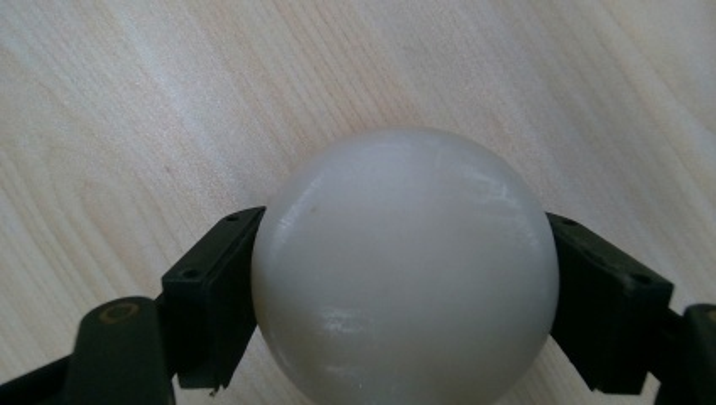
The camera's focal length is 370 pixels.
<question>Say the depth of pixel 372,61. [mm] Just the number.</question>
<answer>102</answer>
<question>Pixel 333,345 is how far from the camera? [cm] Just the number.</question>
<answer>7.3</answer>
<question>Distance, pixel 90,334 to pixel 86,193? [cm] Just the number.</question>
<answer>6.5</answer>
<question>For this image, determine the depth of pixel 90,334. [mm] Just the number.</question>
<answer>58</answer>
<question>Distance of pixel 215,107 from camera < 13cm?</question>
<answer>yep</answer>
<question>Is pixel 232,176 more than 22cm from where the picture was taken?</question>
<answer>nope</answer>
